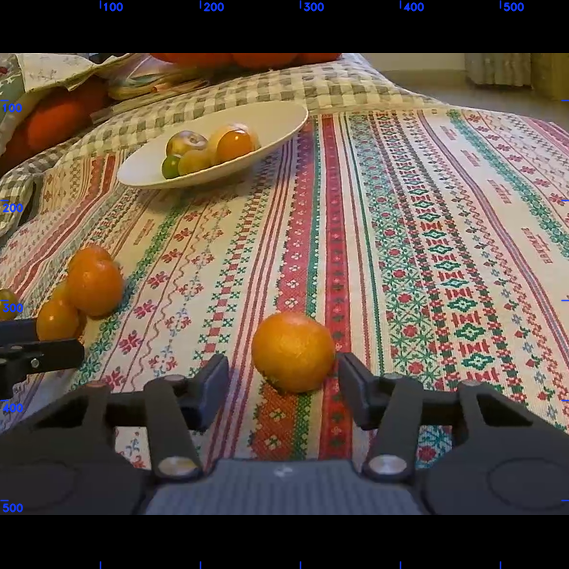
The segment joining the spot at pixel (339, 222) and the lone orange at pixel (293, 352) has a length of 13.1 cm.
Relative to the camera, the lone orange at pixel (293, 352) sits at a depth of 13.3 cm.
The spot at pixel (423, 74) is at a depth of 173.7 cm.
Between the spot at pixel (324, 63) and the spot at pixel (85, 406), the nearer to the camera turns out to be the spot at pixel (85, 406).
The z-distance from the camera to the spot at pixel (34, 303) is 24.9 cm.
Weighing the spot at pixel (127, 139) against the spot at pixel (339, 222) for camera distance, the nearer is the spot at pixel (339, 222).
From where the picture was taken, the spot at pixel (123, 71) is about 56.6 cm away.
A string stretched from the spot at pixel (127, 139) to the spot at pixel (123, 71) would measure 29.2 cm.
